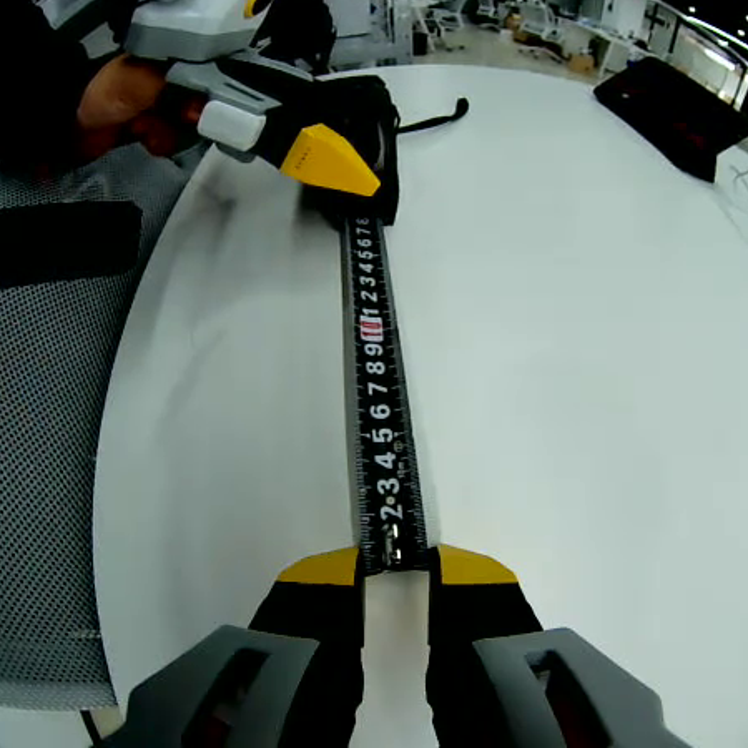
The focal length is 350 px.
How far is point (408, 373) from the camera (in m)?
0.15
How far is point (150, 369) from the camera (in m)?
0.16
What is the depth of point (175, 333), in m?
0.17
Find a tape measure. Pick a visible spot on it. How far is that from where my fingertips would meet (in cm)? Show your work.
Where the fingertips would meet: at (407, 533), depth ≈ 12.5 cm
Tape measure: at (391, 539), depth ≈ 10.6 cm
Forward = object depth - fingertip depth = 10.6 - 12.5 = -1.9 cm
Right of the fingertips ≈ -0.6 cm
Down from the fingertips ≈ -0.7 cm
Distance = √(forward² + right² + down²) = √((-1.9)² + (-0.6)² + (-0.7)²) = 2.1 cm
